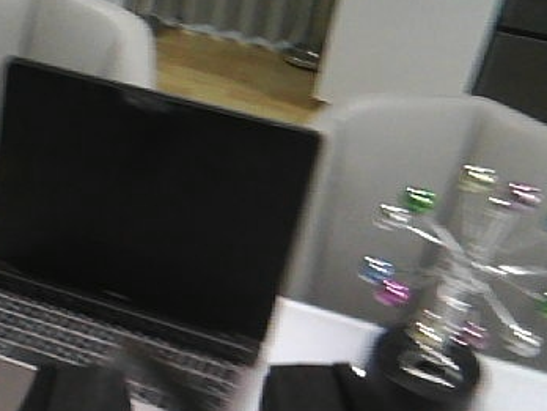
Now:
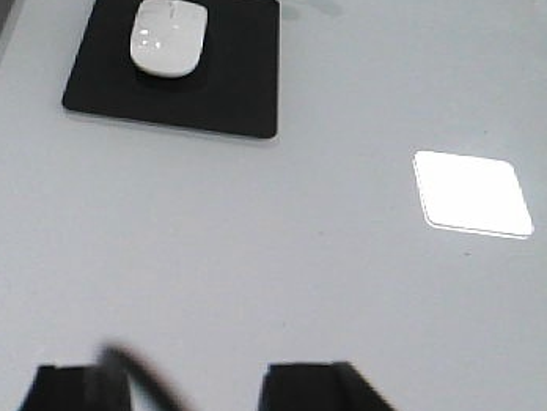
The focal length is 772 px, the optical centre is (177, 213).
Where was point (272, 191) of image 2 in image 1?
out of view
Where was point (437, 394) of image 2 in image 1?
out of view
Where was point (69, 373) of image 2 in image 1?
on the gripper
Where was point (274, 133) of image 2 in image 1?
out of view
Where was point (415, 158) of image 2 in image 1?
out of view
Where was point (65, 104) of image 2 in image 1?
out of view
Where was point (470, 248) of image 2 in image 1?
out of view
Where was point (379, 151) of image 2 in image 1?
out of view
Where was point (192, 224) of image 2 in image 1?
out of view
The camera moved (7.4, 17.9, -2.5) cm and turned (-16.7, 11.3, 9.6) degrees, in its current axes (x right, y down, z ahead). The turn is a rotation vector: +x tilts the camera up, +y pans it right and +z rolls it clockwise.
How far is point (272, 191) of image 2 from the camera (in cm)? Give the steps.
Same point in image 1: out of view, so can't triangulate
Depth ~ 53.8 cm
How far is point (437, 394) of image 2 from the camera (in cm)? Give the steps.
Same point in image 1: out of view, so can't triangulate
Depth ~ 43.5 cm
